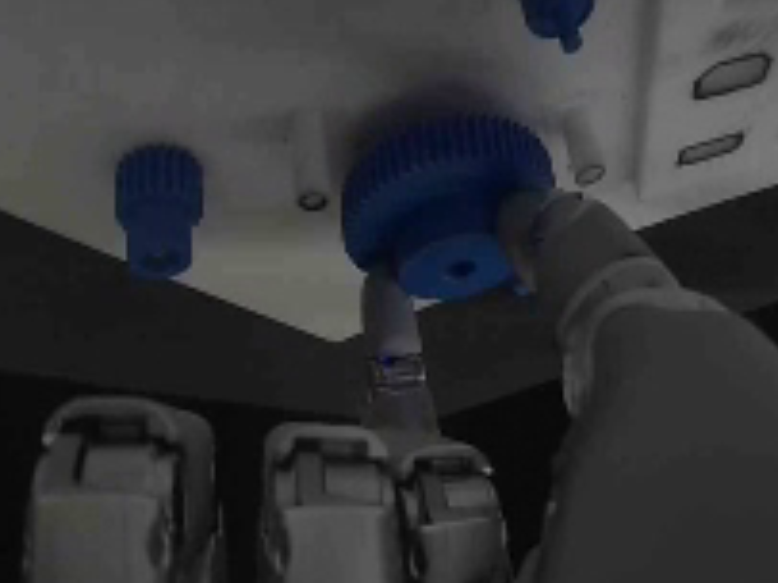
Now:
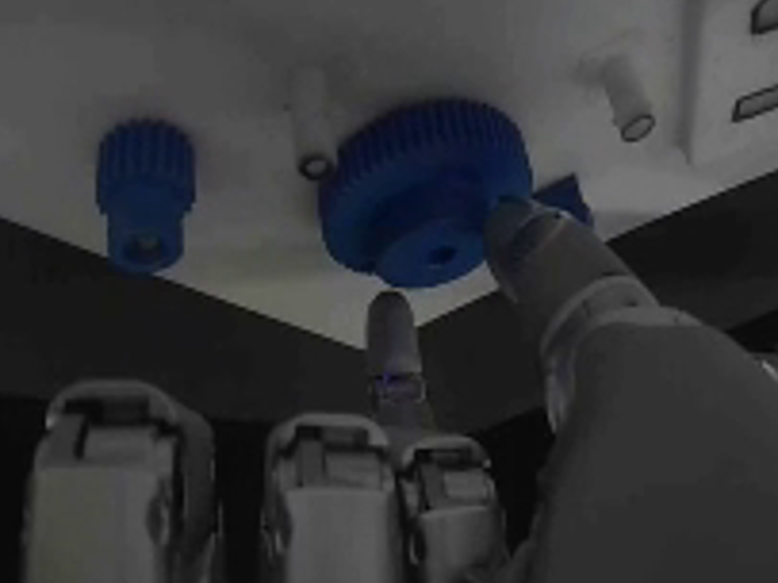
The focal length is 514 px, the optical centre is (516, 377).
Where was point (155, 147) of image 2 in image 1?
[169, 170]
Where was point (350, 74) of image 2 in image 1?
[343, 118]
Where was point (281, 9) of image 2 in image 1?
[290, 65]
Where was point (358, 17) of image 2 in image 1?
[354, 74]
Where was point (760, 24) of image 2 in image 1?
[702, 92]
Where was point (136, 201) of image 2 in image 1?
[151, 218]
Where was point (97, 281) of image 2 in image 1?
[97, 273]
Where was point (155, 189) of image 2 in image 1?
[170, 208]
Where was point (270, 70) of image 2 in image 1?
[275, 112]
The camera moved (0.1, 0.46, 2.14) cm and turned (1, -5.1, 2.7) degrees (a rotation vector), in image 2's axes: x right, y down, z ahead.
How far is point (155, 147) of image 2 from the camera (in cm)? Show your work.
Match in image 1: (169, 170)
Lens distortion: too large to triangulate
Estimated depth: about 8.4 cm
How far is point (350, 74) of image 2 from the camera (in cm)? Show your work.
Match in image 1: (343, 118)
Lens distortion: too large to triangulate
Estimated depth: about 9.9 cm
